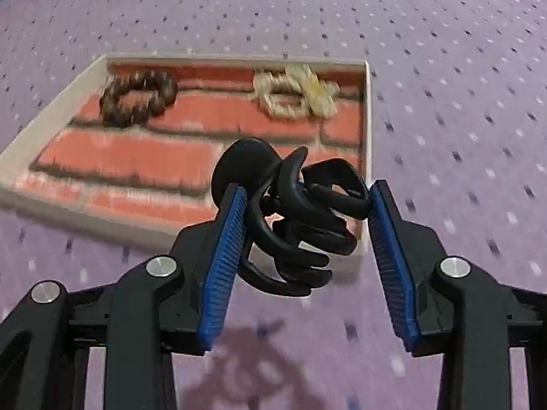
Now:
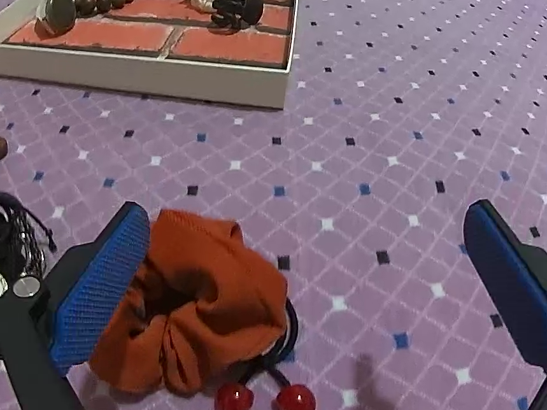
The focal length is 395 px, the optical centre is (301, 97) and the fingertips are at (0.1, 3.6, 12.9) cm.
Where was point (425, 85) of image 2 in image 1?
[523, 214]
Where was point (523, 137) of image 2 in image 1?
out of view
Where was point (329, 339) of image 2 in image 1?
out of view
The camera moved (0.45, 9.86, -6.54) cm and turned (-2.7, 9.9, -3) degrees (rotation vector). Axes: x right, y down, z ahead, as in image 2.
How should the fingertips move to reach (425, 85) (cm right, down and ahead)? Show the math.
In image 1: (523, 214)
Lens distortion: too large to triangulate
Depth ≈ 36.0 cm
Right of the camera ≈ 11.7 cm
Down from the camera ≈ -1.1 cm
Offset = (right, down, depth) − fingertips = (11.7, -1.1, 36.0) − (0.1, 3.6, 12.9) = (11.6, -4.7, 23.1) cm
Between the fingers? no
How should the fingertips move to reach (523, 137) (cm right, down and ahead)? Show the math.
In image 1: out of view, so can't triangulate
Depth ≈ 29.8 cm
Right of the camera ≈ 18.9 cm
Down from the camera ≈ 3.5 cm
Offset = (right, down, depth) − fingertips = (18.9, 3.5, 29.8) − (0.1, 3.6, 12.9) = (18.8, -0.1, 16.9) cm
Between the fingers? no
